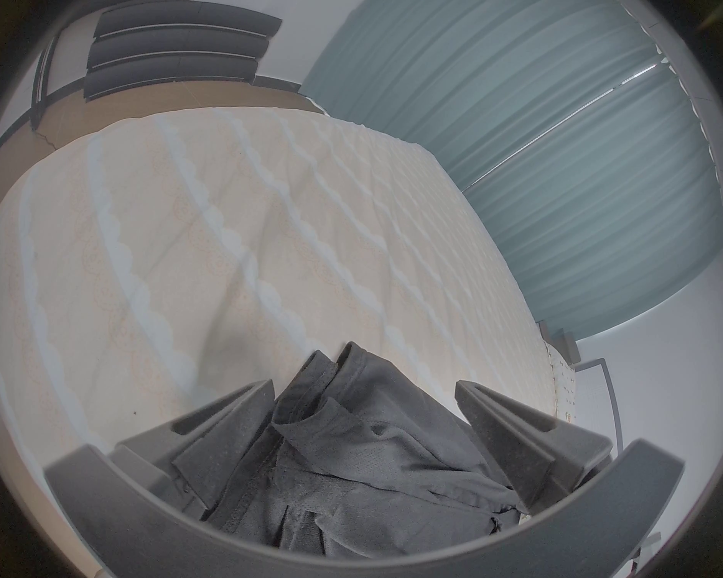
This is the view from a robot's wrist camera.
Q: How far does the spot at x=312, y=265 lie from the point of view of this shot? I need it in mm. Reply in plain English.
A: The spot at x=312, y=265 sits about 179 millimeters away.
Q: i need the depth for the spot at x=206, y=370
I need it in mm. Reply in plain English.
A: 96 millimeters or so.
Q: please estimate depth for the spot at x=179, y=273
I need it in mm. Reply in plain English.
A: It's about 104 millimeters away.
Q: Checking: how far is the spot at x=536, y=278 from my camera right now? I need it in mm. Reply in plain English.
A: Its depth is about 1268 millimeters.
